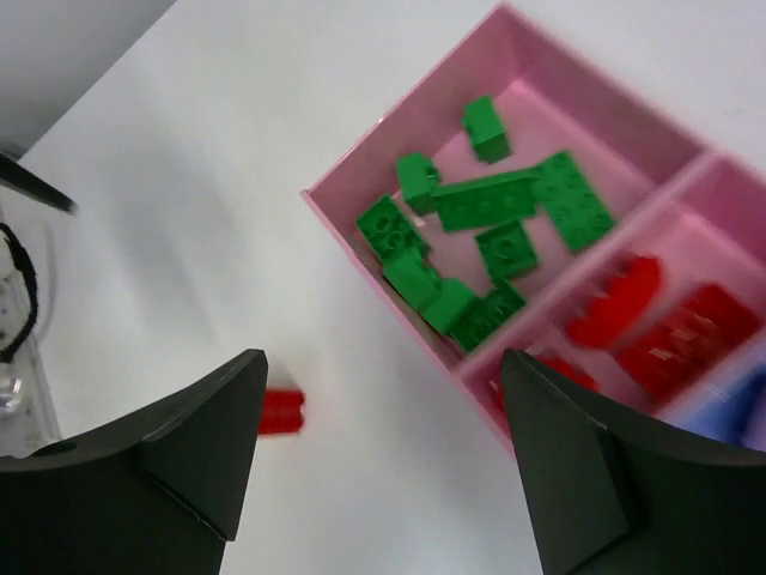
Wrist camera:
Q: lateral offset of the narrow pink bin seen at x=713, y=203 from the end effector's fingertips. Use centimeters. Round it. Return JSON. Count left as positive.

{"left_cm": -18}

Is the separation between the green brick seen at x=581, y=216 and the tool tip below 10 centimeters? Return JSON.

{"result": false}

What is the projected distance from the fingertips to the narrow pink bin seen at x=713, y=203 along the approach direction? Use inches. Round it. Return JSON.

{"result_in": 5}

